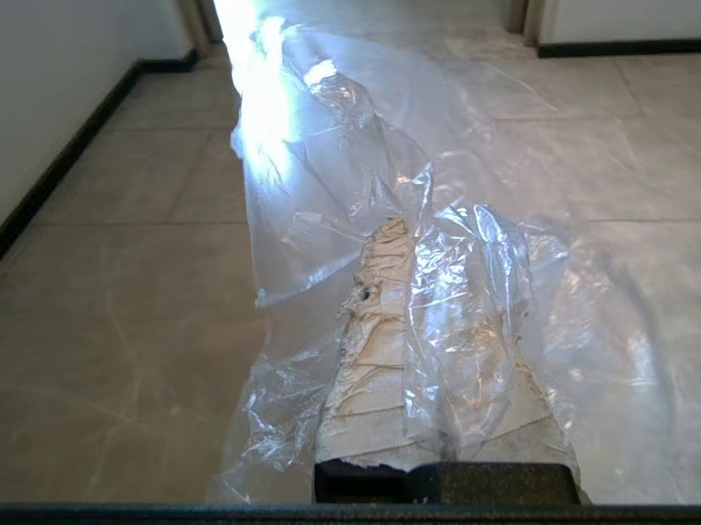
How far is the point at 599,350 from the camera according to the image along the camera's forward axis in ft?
2.718

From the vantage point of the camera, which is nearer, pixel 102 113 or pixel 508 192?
pixel 508 192

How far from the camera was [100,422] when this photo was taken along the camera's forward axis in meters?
0.849

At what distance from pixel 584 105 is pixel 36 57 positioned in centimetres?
148.7

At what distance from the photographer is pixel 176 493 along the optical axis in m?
0.749

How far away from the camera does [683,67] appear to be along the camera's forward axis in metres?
1.439

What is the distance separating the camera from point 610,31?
4.852 feet

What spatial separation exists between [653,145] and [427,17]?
1.063 metres

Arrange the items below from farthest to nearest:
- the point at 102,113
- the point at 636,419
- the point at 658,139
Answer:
the point at 102,113 → the point at 658,139 → the point at 636,419

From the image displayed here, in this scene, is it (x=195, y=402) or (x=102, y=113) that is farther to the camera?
(x=102, y=113)

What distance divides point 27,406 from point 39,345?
136 millimetres

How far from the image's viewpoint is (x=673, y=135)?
122.0cm

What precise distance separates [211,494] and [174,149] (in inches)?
39.17

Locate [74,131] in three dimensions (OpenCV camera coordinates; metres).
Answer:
(-0.787, -0.374, 1.416)

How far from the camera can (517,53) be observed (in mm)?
1600

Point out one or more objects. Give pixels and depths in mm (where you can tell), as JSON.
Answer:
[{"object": "trash bag", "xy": [374, 216]}, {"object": "hallway floor", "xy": [679, 291], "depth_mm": 892}]

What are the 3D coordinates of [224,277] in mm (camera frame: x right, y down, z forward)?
(-266, 32, 1045)

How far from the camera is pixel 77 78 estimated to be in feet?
4.683
